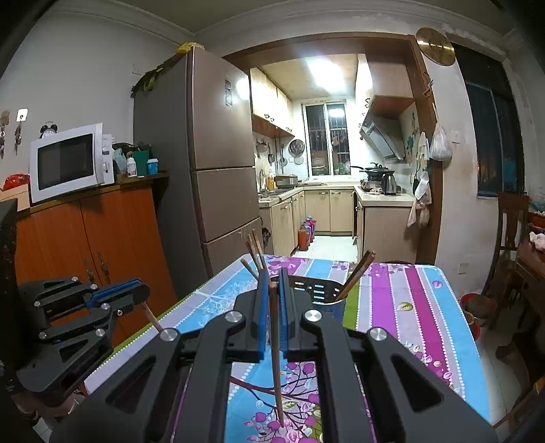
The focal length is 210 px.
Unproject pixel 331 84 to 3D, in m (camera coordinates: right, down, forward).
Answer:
(0.847, -2.061, 2.472)

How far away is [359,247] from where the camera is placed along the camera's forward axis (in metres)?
1.96

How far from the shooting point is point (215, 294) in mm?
585

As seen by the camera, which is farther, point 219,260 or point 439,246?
point 439,246

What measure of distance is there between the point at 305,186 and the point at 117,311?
125.45 inches

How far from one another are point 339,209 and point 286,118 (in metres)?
1.62

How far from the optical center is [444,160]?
1.01 meters

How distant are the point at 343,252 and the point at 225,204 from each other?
6.295 ft

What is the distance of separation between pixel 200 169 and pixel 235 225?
15.68 inches

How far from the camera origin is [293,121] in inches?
127.99

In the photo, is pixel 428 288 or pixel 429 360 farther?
pixel 428 288

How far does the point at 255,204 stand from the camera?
138.5 cm

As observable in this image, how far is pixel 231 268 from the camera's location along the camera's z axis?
0.75 m

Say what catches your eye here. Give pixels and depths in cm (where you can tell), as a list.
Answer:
- microwave (67, 160)
- orange cabinet (84, 239)
- holder (323, 292): 37.1 cm
- wooden chair (507, 232)

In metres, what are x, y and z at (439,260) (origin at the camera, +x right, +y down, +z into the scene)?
(1.238, 0.262, 1.186)

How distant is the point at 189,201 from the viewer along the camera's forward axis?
3.127 feet

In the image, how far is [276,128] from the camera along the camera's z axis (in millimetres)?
2612

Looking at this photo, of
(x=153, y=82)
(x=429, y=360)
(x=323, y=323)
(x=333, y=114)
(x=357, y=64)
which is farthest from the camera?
(x=333, y=114)
